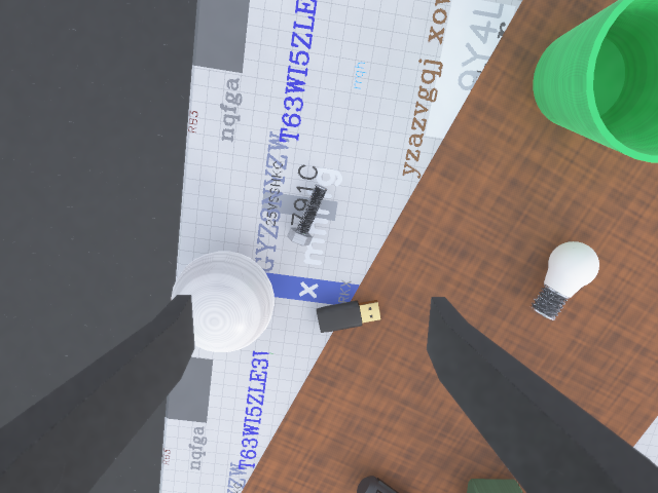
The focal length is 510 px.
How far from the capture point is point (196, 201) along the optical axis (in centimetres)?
30.0

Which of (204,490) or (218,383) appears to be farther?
(204,490)

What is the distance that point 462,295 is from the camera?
1.054ft

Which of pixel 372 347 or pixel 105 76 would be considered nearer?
pixel 372 347

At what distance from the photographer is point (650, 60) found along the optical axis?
0.870 ft

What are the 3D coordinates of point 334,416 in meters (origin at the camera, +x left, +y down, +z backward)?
(-0.004, 0.114, -0.342)

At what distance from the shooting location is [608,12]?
0.210 meters

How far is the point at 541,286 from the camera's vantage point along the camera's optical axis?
1.054 ft

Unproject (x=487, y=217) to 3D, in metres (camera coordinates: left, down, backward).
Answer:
(-0.096, -0.018, -0.308)

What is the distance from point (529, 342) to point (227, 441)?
0.695 feet

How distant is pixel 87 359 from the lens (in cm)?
103.2

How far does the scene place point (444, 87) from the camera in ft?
0.942

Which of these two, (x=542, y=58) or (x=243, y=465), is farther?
(x=243, y=465)

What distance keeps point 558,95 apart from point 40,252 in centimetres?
98.1

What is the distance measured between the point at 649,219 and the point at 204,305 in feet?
0.883

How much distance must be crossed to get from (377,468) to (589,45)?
0.944ft

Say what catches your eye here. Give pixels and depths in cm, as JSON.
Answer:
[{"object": "bolt", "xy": [307, 218], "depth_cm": 29.5}, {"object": "bulb", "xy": [565, 276], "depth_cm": 29.5}, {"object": "ball", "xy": [226, 300], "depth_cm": 26.0}, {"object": "USB stick", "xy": [346, 315], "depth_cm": 31.4}, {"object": "cup", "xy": [613, 79], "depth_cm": 28.5}]

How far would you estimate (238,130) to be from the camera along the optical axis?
0.290 m
